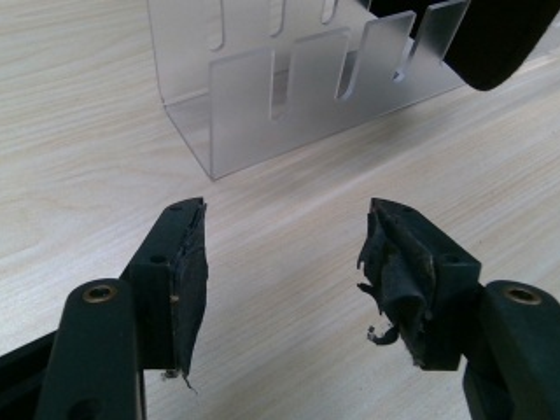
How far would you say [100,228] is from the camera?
6.70 inches

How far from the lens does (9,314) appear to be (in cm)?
14.3

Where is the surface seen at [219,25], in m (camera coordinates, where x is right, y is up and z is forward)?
(-0.034, 0.105, 0.213)

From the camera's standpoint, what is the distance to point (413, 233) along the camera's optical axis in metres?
0.088

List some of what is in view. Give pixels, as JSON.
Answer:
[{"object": "clear plastic rack", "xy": [296, 90]}]

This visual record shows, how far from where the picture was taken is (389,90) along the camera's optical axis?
21.7cm

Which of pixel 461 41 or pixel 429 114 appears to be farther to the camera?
pixel 429 114

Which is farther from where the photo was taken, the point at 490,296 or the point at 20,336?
the point at 20,336

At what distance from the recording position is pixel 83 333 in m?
0.058

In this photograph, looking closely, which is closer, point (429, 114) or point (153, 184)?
point (153, 184)

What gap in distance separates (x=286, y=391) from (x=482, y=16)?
0.638 feet

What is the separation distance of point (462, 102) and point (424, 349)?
22.6 centimetres

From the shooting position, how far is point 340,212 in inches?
7.61

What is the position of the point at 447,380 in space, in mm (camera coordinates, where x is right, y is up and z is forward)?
(65, -66, 151)

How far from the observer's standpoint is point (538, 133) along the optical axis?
25.1 centimetres

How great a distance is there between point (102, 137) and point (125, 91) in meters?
0.041

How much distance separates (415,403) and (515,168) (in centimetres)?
15.5

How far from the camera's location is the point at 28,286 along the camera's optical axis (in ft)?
0.492
